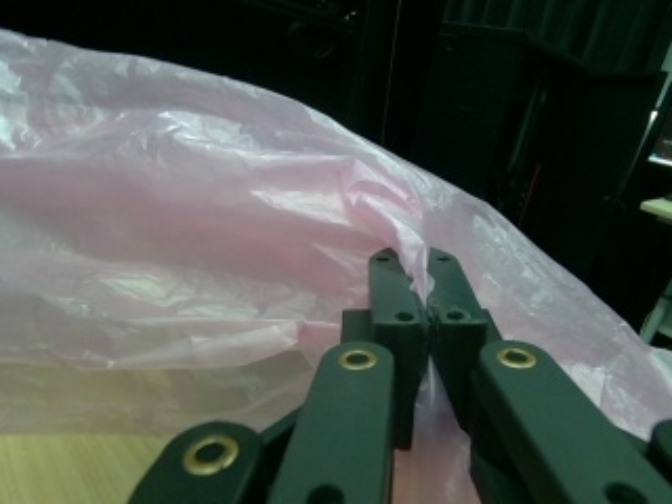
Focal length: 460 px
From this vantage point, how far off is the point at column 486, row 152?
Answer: 154.6 cm.
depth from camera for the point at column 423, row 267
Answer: 9.7 cm.
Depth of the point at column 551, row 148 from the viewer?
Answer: 188.8 cm.
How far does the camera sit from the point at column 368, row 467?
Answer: 5.0 cm.
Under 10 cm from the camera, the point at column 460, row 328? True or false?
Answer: True.
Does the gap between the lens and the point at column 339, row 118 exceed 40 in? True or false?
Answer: True.
